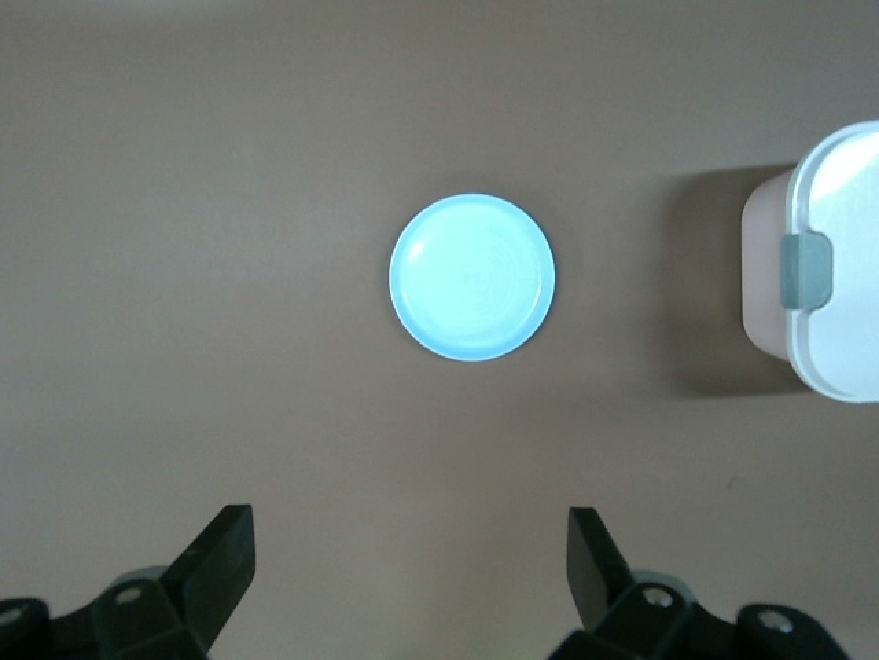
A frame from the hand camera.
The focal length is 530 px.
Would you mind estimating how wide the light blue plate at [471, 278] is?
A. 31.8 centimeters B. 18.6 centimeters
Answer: B. 18.6 centimeters
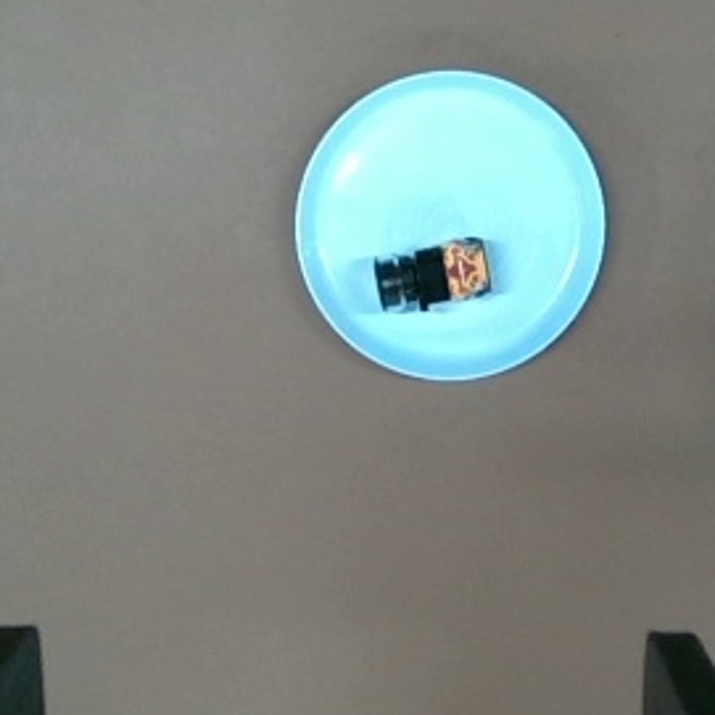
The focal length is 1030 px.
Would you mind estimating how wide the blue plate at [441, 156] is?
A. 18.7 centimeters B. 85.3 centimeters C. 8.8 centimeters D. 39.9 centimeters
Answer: A. 18.7 centimeters
